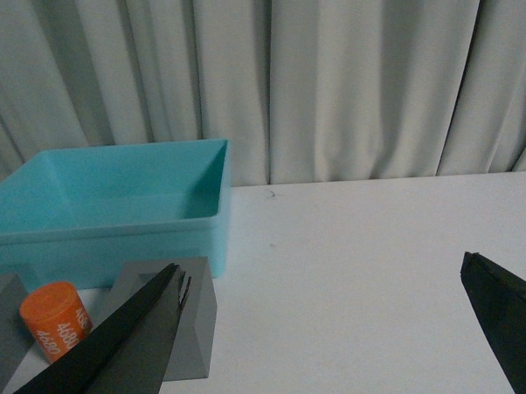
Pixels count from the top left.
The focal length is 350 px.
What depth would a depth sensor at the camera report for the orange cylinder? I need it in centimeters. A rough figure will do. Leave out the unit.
32
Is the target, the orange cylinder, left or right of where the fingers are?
left
